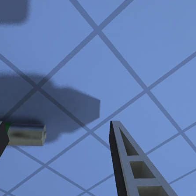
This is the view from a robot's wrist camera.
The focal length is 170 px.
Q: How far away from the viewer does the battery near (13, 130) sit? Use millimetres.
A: Roughly 102 millimetres
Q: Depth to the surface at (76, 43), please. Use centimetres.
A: Roughly 9.2 centimetres
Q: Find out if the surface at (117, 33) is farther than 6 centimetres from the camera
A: Yep
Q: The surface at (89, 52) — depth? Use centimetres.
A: Roughly 9.4 centimetres
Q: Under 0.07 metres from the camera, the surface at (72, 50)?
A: Nope
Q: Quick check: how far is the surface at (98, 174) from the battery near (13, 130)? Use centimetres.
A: Roughly 8.1 centimetres
